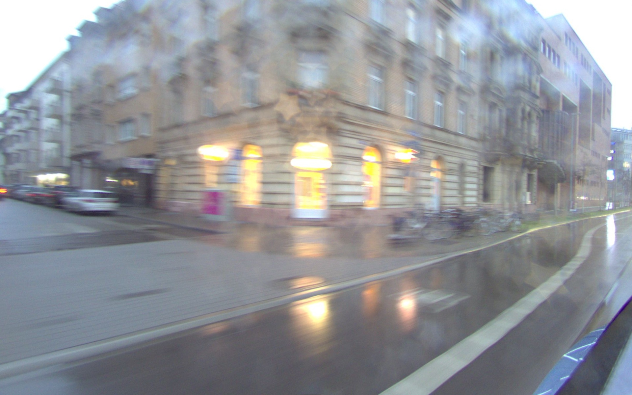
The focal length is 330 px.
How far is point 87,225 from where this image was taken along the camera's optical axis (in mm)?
13701

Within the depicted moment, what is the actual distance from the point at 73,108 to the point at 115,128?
1128 centimetres

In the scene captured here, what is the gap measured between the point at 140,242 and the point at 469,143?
20.1 metres

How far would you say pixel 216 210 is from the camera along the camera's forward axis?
1608cm

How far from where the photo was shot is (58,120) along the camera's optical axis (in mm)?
38558

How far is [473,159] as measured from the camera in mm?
22056

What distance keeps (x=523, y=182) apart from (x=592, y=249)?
2048cm

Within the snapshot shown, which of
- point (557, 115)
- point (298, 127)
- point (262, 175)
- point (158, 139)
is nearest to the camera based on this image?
point (298, 127)

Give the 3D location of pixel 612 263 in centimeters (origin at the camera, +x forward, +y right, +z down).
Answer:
(766, 703, 157)

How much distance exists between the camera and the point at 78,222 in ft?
47.6

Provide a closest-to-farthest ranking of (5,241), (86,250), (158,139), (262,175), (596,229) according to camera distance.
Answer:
(86,250) < (5,241) < (262,175) < (596,229) < (158,139)

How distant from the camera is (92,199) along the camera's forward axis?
60.8 ft

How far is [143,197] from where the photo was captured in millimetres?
23800

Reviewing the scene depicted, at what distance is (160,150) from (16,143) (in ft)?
151

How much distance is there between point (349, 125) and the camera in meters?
14.2

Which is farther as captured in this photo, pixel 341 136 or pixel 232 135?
pixel 232 135

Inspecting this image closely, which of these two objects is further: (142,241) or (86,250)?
(142,241)

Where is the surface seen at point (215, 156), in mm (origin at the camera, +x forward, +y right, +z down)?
(16239, -4804, -1759)

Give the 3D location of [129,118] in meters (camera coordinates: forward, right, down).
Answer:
(25.22, -14.06, -5.58)

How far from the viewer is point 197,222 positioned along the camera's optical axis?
1549 cm

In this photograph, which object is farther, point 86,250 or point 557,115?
point 557,115

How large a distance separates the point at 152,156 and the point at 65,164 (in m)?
21.6

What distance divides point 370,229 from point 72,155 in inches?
1339
